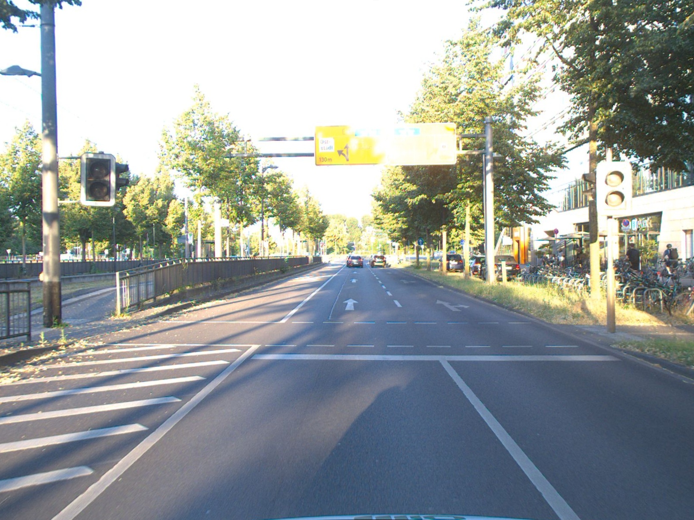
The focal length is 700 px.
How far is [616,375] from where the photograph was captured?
8.91 meters

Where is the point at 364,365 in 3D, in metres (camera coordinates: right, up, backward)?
(0.24, -1.40, -9.79)

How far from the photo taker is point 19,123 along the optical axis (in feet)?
117

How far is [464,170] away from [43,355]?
28678mm

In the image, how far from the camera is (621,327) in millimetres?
14120

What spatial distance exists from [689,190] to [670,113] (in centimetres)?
2406

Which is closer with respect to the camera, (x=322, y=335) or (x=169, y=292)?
(x=322, y=335)

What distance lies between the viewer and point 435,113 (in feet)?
142

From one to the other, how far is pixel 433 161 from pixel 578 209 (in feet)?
103

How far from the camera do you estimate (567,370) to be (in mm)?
9192

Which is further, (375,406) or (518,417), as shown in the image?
(375,406)

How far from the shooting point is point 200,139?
27621 millimetres

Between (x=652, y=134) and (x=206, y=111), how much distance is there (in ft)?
54.6

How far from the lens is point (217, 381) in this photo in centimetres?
840

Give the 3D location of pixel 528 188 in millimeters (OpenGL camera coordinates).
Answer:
(9711, 3664, -37107)

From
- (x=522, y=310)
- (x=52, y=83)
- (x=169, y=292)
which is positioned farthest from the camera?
(x=169, y=292)

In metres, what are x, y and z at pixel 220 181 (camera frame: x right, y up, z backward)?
(-4.86, 2.85, -26.99)

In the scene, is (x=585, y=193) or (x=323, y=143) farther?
(x=323, y=143)

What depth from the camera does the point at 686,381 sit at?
8533 mm

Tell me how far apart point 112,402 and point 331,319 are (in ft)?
29.8

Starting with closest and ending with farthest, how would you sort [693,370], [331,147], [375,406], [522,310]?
[375,406] → [693,370] → [522,310] → [331,147]

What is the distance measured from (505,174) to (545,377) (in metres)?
29.4

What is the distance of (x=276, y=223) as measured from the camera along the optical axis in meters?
57.7
